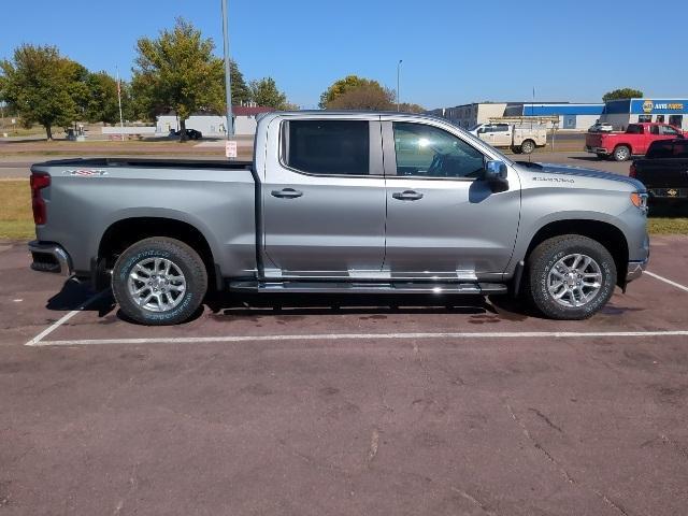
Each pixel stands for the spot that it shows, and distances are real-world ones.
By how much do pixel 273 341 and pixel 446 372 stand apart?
5.11 ft

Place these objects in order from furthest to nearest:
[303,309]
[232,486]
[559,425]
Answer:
1. [303,309]
2. [559,425]
3. [232,486]

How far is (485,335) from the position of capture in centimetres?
555

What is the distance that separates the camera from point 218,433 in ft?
12.3

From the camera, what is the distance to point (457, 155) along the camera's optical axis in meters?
5.73

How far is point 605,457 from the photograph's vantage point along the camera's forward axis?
3490 mm

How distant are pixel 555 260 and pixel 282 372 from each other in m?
2.80

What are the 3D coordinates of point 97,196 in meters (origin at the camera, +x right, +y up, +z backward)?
(-2.17, 0.54, -5.45)

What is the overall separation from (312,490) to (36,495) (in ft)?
4.57

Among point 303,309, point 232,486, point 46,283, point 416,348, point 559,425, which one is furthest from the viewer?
point 46,283

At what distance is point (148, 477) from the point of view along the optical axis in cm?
328

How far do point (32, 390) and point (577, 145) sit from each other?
47.8 metres

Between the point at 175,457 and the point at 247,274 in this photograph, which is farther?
the point at 247,274

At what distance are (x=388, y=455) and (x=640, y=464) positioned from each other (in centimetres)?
138

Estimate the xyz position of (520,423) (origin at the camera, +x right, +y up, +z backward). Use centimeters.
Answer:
(111, -104, -390)

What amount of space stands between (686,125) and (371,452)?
218 ft

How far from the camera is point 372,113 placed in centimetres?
579

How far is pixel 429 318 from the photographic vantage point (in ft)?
19.8

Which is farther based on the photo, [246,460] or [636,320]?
[636,320]

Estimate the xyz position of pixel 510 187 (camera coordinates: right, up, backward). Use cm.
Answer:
(151, 64, -563)

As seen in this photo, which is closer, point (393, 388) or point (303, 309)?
point (393, 388)

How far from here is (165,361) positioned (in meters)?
4.91

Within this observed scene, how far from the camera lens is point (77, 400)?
422cm
